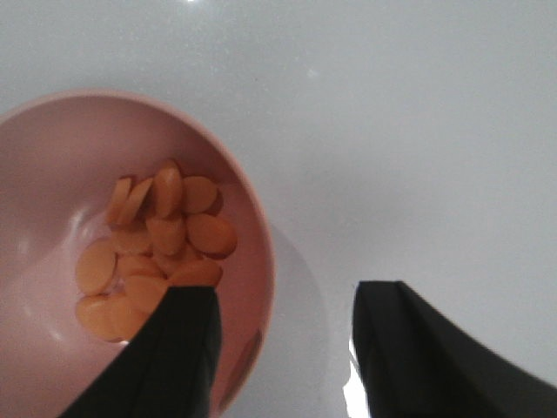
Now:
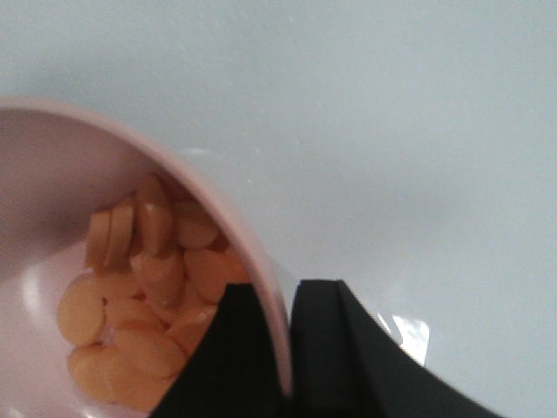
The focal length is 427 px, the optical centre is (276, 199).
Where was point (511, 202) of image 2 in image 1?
[417, 112]
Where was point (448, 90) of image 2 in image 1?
[359, 28]
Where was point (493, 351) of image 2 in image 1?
[415, 235]
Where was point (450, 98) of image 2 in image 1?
[361, 35]
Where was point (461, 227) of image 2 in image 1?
[379, 136]
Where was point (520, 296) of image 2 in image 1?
[432, 188]
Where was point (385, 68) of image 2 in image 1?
[308, 15]
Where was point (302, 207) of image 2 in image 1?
[251, 132]
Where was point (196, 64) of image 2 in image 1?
[158, 25]
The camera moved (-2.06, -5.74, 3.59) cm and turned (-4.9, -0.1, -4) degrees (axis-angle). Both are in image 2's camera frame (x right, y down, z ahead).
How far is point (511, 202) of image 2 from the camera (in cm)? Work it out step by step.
Match in image 1: (417, 112)
Lens distortion: small
Without the rotation = (417, 112) rotated by (4.9, 0.1, 4) degrees = (428, 84)
Shift in y = 84 - 202 = -118 px
Pixels from centre = 84 - 199 = -115 px
Depth = (focal length × move down - pixels from centre × move ahead) / shift = (427 × (-5.74) - (-115) × 3.59) / (-118) = (-2450.98 - (-412.85)) / (-118) = -2038.13 / (-118) = 17.3 cm
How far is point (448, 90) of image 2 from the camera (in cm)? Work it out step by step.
Match in image 1: (359, 28)
Lens distortion: small
Without the rotation = (359, 28) rotated by (4.9, 0.1, 4) degrees = (376, -9)
Shift in y = -9 - 90 = -99 px
Pixels from centre = -9 - 199 = -208 px
Depth = (focal length × move down - pixels from centre × move ahead) / shift = (427 × (-5.74) - (-208) × 3.59) / (-99) = (-2450.98 - (-746.72)) / (-99) = -1704.26 / (-99) = 17.2 cm
